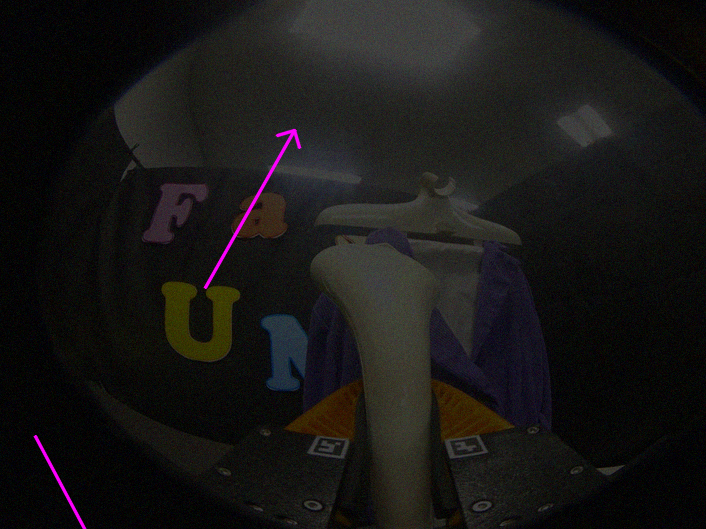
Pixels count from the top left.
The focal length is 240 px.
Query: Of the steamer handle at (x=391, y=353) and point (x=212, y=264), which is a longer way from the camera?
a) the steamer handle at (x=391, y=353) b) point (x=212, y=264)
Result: b
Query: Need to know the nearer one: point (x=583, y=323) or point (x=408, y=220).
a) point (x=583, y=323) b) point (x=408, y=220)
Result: b
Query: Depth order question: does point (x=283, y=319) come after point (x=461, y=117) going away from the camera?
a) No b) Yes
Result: a
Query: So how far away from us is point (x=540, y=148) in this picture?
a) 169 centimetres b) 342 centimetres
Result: a
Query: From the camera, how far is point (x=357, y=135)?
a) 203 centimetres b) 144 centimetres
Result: a
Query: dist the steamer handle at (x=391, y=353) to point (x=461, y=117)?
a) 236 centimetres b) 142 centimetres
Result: a
